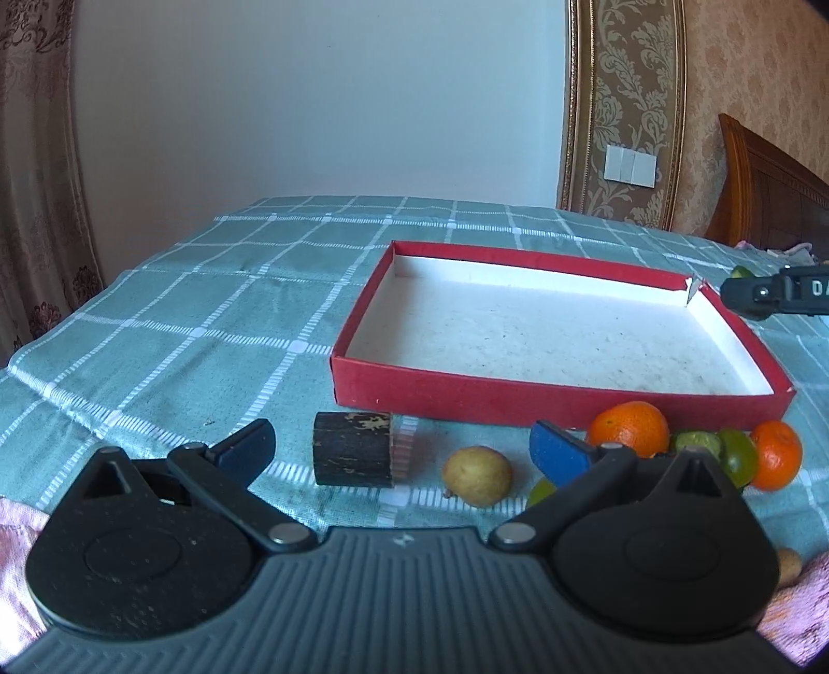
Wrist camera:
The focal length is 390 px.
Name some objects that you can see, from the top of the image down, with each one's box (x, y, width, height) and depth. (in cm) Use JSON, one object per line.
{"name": "white light switch", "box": [604, 145, 52, 43], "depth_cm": 78.5}
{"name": "red and white box", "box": [331, 241, 464, 189], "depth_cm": 27.3}
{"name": "orange fruit", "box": [586, 401, 84, 57], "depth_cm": 14.4}
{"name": "black wooden block", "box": [313, 412, 80, 75], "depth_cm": 15.1}
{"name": "green lime", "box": [675, 431, 48, 28], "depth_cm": 13.9}
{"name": "brown potato", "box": [441, 445, 72, 63], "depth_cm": 14.7}

